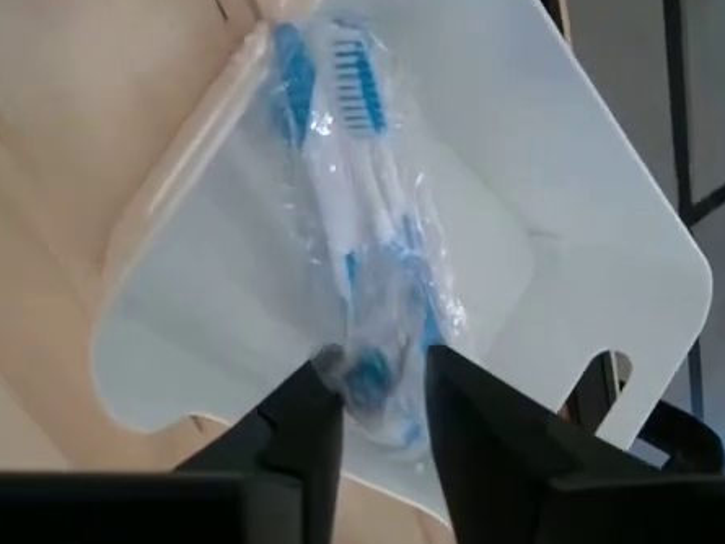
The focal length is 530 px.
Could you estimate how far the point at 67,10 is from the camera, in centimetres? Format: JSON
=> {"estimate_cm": 15.2}
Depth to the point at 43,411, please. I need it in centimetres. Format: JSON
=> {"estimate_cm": 17.6}
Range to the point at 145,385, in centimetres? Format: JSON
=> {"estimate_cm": 19.1}
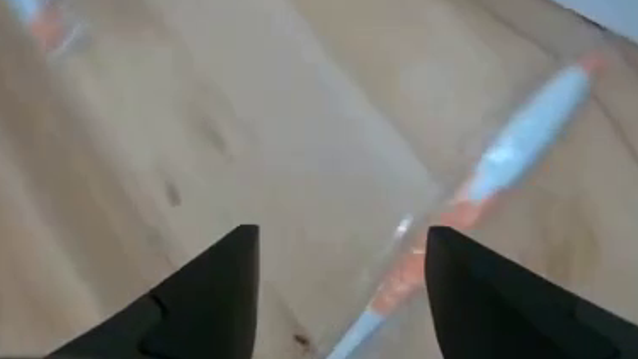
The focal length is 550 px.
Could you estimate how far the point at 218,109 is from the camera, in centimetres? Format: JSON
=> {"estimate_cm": 21.3}
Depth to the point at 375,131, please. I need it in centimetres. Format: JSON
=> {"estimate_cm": 20.6}
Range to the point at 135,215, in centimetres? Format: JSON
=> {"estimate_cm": 21.2}
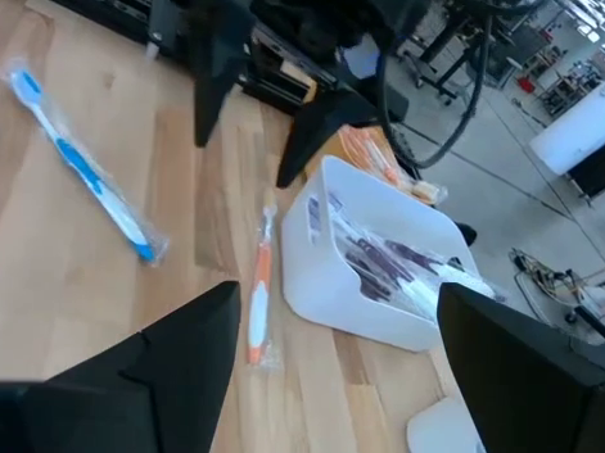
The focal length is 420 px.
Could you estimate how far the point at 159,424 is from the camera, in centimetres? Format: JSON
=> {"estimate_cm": 6.1}
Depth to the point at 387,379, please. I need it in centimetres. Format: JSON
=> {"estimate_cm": 37.8}
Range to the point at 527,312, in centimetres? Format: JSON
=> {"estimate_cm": 283.3}
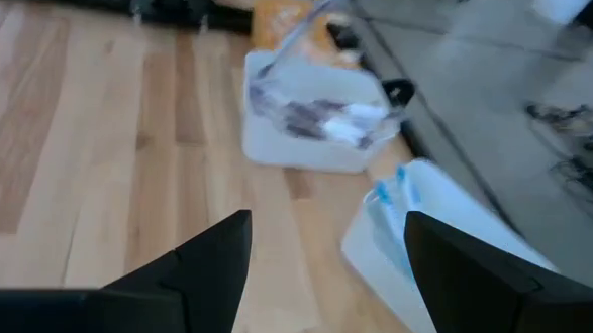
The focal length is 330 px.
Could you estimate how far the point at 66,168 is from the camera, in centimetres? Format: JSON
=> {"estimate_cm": 34.1}
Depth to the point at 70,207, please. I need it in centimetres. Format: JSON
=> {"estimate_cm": 31.6}
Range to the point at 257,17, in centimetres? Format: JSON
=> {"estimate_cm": 56.5}
